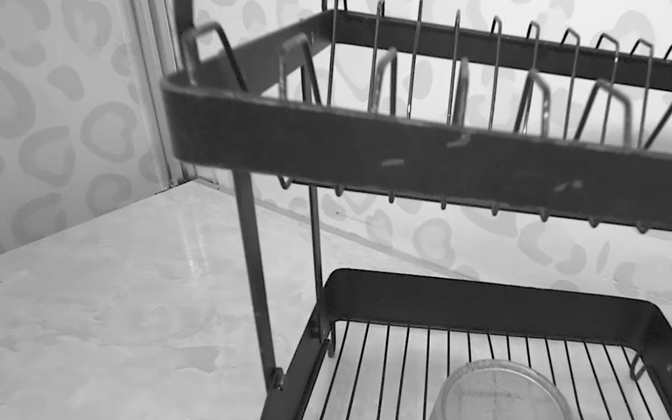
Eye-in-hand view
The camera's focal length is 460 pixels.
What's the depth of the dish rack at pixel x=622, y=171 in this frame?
11 cm

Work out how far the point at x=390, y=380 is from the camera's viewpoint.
36 cm

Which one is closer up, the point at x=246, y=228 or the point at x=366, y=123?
the point at x=366, y=123

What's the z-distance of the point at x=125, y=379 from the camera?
39 cm

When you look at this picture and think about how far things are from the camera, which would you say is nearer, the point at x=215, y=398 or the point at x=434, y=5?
the point at x=215, y=398

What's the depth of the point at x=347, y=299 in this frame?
39 cm

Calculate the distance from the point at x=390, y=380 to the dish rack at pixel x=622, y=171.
29 cm

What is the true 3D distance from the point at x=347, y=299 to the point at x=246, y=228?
21 cm

